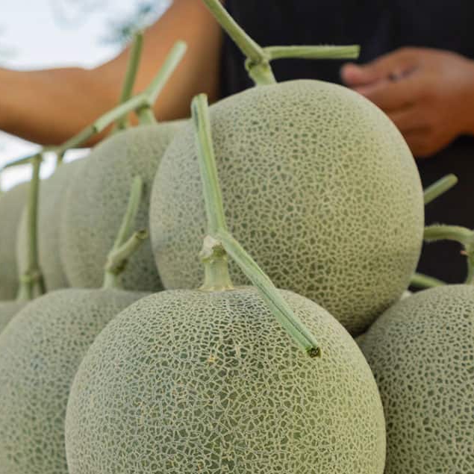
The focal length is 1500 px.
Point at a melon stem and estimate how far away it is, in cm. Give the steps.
Position in the image: (229, 243)
Edge pixels: (189, 103), (309, 355)
Apparent span = √((309 − 189)² + (355 − 103)²) = 279 px
True span ≈ 12.9 cm
Depth = focal length × true span / apparent span = 1500 × 12.9 / 279 = 69.4 cm
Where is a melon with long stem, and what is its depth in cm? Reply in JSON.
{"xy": [224, 428], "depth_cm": 66.5}
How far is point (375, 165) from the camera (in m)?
0.733
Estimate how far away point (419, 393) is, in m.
0.705
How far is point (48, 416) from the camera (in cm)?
74.9
